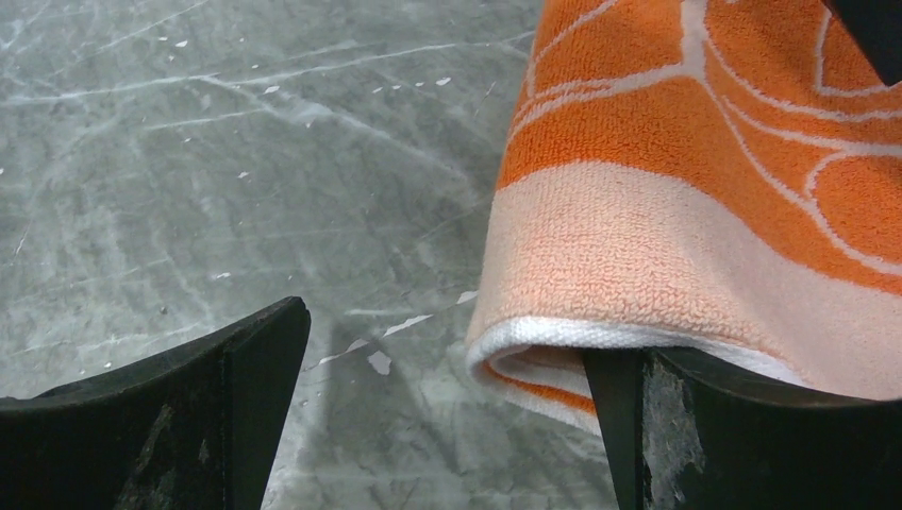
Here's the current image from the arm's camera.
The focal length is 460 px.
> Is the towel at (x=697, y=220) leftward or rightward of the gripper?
Right.
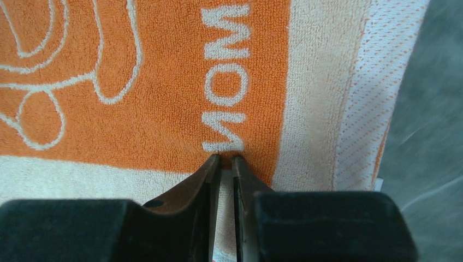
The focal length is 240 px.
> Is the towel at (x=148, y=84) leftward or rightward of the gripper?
Left.
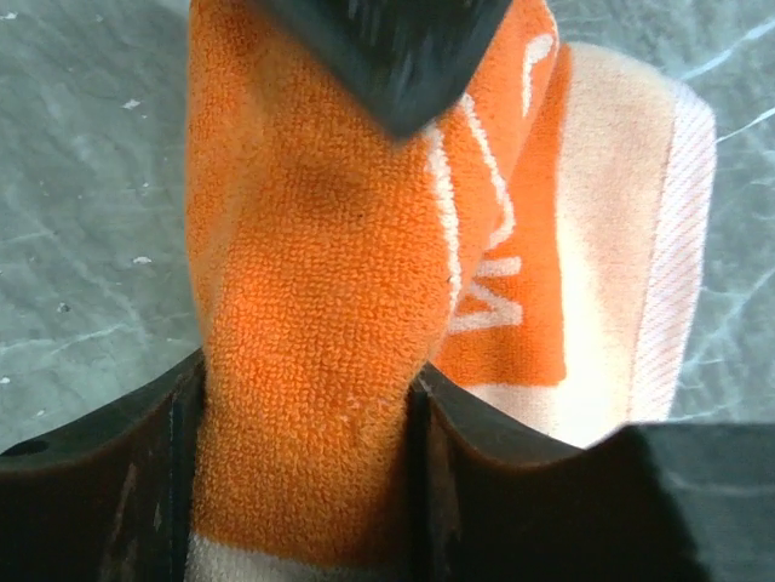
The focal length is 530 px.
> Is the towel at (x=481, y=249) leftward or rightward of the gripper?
Right.
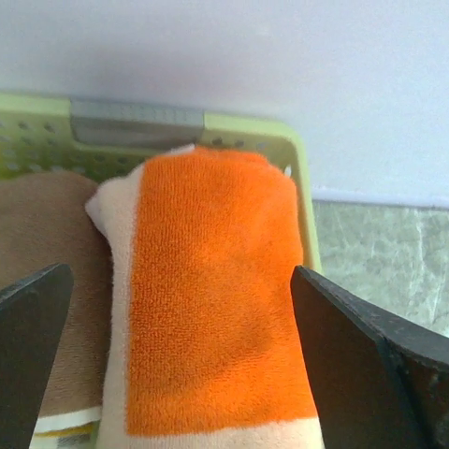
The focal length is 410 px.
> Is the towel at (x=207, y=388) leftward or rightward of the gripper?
Right.
